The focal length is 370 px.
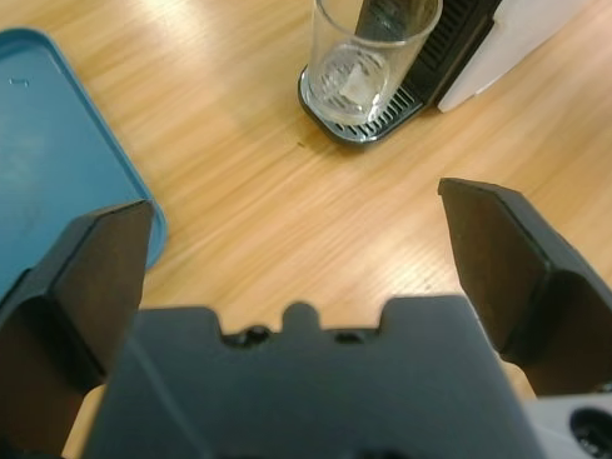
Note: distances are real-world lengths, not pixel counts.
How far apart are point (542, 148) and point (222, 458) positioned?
364 mm

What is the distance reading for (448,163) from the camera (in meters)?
0.309

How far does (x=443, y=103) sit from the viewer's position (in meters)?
0.301

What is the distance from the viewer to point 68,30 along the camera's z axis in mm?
307

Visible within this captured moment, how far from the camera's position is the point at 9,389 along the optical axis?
6.4 cm

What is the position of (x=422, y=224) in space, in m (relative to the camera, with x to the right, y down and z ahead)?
(0.090, -0.004, 0.291)

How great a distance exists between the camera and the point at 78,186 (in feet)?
0.878

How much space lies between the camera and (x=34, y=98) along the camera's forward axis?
0.931 ft

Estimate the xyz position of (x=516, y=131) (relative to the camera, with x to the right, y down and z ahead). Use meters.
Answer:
(0.180, -0.084, 0.325)

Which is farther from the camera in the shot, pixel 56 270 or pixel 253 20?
pixel 253 20

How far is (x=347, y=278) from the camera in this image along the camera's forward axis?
0.894 ft

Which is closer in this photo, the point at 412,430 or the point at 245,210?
the point at 412,430

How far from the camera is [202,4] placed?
33.0cm

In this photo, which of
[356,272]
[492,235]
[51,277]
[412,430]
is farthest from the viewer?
[356,272]

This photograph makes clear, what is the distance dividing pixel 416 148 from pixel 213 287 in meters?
0.196

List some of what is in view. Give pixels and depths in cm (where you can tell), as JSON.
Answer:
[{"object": "clear glass", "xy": [373, 28]}, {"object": "black drip tray", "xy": [349, 131], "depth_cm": 27.9}]

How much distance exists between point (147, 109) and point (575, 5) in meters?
0.363

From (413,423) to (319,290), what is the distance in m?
0.225
